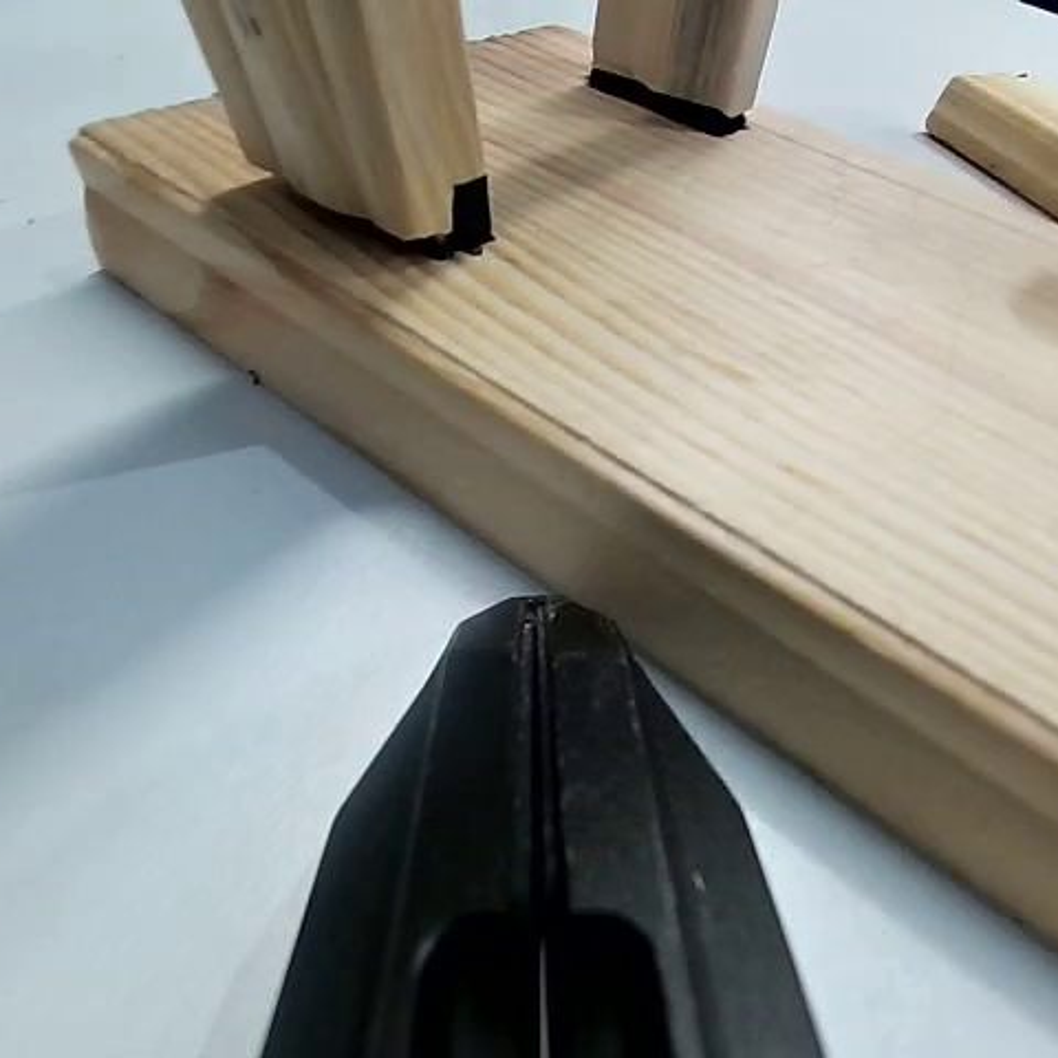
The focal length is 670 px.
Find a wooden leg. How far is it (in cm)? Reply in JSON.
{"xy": [677, 56], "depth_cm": 16.6}
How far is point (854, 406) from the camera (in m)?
0.099
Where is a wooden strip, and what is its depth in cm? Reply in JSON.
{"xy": [765, 386], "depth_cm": 10.0}
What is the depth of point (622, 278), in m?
0.114
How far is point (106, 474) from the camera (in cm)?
10.8
